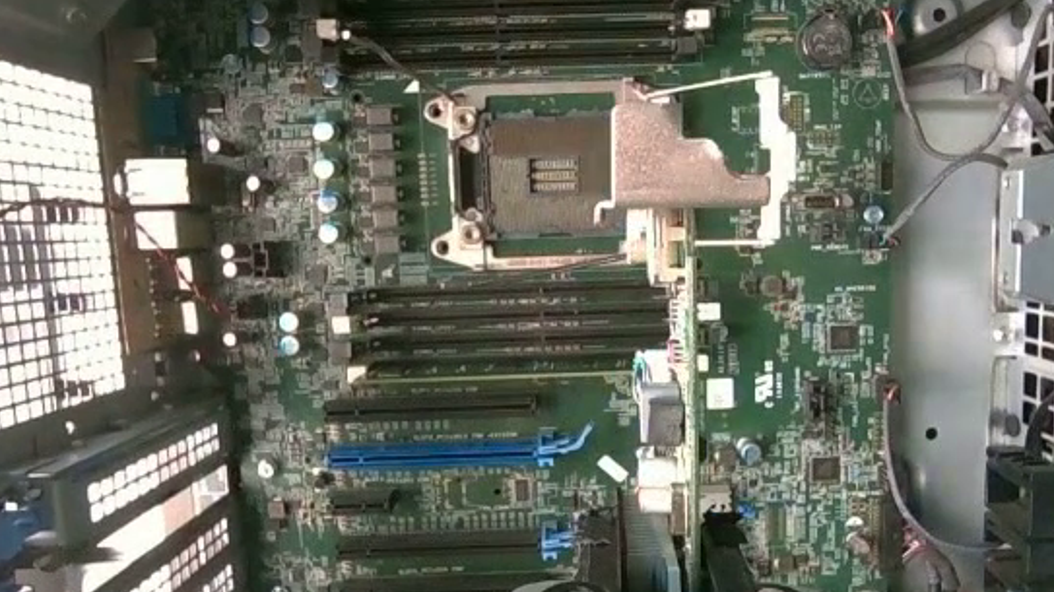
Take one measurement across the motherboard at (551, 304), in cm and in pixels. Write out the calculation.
True size ≈ 30.2 cm
Edge pixels: (160, 311), (888, 298)
Size in the image = √((888 − 160)² + (311 − 298)²) = 728 px
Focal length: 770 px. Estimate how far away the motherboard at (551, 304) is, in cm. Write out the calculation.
Depth = focal length × true size / size in the image = 770 × 30.2 / 728 = 31.9 cm
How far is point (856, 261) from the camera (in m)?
0.33
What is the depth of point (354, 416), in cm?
32.2
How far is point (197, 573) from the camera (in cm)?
29.5
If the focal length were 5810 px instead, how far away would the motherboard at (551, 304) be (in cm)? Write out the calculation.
Depth = focal length × true size / size in the image = 5810 × 30.2 / 728 = 241.0 cm
